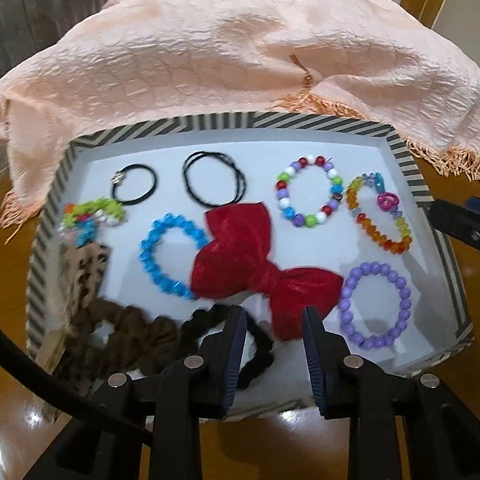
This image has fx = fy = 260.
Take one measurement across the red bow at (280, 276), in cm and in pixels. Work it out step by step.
True size ≈ 9.9 cm
Edge pixels: (211, 241), (336, 304)
Apparent size = √((336 − 211)² + (304 − 241)²) = 140 px
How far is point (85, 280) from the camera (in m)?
0.15
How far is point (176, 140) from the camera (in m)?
0.21
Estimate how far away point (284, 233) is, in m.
0.20
